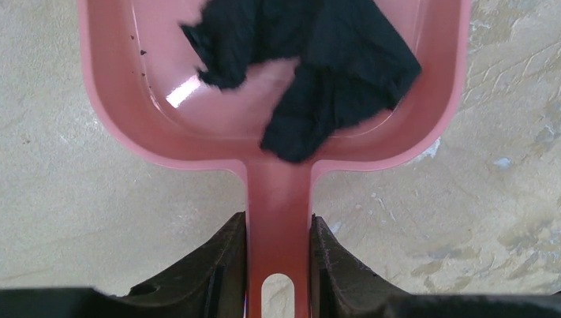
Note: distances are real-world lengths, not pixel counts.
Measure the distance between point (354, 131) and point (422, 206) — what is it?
0.06 m

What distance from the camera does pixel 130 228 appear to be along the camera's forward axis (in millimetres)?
176

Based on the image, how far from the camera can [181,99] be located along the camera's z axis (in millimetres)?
155

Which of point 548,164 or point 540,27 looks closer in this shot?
point 540,27

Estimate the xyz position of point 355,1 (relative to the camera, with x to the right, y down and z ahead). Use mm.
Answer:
(30, -62, 133)

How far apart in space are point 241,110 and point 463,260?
0.510ft

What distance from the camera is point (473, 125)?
0.17m

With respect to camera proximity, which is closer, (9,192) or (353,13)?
(353,13)

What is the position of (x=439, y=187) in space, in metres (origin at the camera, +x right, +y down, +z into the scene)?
(0.085, 0.015, 0.178)

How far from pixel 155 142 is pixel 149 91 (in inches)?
1.12

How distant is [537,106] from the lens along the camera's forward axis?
0.544ft

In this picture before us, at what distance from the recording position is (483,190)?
0.18m

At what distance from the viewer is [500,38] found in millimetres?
154

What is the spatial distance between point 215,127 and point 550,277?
0.22 m

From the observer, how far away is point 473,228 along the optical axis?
0.19m

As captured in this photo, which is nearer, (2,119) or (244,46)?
(244,46)

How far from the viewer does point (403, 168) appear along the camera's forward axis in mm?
173

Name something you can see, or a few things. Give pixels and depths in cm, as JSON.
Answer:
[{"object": "black paper scrap", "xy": [320, 61], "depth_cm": 12.8}, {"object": "dustpan", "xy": [115, 116], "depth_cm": 12.8}]
